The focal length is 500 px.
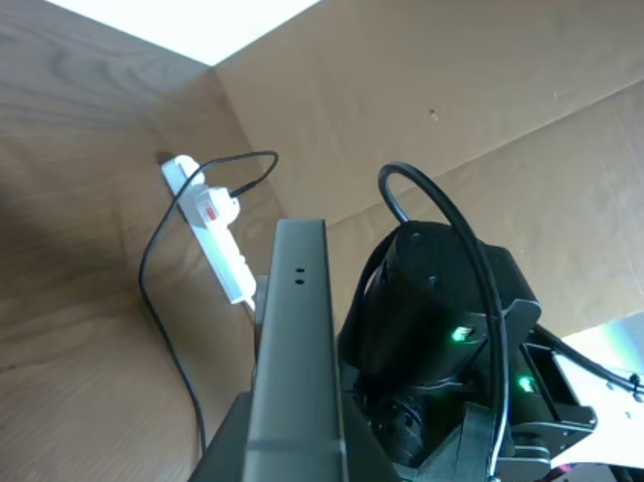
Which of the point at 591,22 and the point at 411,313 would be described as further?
the point at 591,22

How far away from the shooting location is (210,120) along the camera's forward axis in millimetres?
895

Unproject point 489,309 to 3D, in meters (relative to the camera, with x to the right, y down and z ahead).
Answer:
(0.068, 0.028, 0.202)

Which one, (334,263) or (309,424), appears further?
(334,263)

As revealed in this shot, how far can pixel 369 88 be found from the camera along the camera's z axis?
0.97 m

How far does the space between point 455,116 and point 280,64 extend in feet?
1.19

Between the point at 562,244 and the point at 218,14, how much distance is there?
0.75m

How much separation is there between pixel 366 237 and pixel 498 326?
32.62 inches

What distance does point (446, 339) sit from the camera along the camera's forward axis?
0.663ft

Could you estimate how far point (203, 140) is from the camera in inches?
32.21

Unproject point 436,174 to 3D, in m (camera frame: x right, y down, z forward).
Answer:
(0.222, -0.130, 0.971)

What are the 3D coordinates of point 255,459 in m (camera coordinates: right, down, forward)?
(-0.009, 0.030, 0.067)

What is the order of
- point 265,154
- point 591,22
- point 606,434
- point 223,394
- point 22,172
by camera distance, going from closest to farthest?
point 606,434 < point 22,172 < point 223,394 < point 591,22 < point 265,154

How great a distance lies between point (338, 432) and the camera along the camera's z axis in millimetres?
74

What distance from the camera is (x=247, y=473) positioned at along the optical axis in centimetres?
6.4

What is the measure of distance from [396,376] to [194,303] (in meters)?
0.40

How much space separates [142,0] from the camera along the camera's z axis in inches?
26.52

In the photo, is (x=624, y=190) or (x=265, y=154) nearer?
(x=624, y=190)

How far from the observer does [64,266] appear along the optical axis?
404 millimetres

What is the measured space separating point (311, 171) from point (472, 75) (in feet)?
1.18

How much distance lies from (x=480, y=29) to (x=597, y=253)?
1.541 ft

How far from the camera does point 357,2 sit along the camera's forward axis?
3.091ft

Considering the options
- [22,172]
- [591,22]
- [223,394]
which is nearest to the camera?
[22,172]
